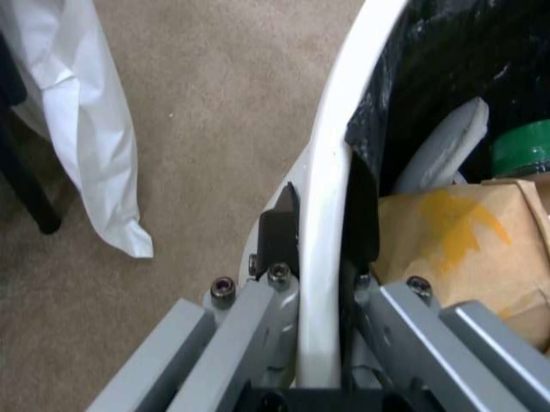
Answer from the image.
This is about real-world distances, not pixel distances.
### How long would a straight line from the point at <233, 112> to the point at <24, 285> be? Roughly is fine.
397 millimetres

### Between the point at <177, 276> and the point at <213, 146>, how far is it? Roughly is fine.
199 millimetres

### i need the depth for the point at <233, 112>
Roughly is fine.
582 millimetres

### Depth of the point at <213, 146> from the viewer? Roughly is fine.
536 millimetres

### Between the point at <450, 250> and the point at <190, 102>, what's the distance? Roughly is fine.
522 millimetres

